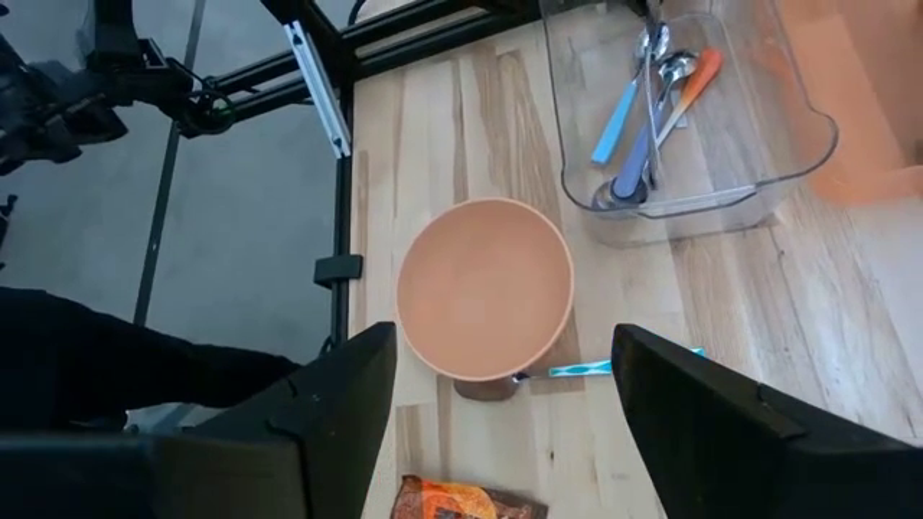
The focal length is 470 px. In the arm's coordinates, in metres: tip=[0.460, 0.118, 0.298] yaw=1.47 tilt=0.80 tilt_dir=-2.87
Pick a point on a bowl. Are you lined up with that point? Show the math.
Bowl: pixel (483, 289)
Going straight down, the gripper lands at: (613, 415)
Error right in the image ≈ -0.102 m
Error up in the image ≈ 0.112 m
Image right, in the arm's axes = (cos(yaw), sin(yaw)) = (cos(1.47), sin(1.47)) = (0.101, 0.995)
Image up, in the arm's axes = (-sin(yaw), cos(yaw)) = (-0.995, 0.101)
Move = error right × image right + error up × image up = -0.102 × (0.101, 0.995) + 0.112 × (-0.995, 0.101) = (-0.122, -0.090) m
Goal = tip + move = (0.460, 0.118) + (-0.122, -0.090) = (0.338, 0.028) m
Distance to move = √((-0.122)² + (-0.090)²) = 0.152 m
Lined up (within 0.02 m)? 0.152 ≥ 0.02, so no
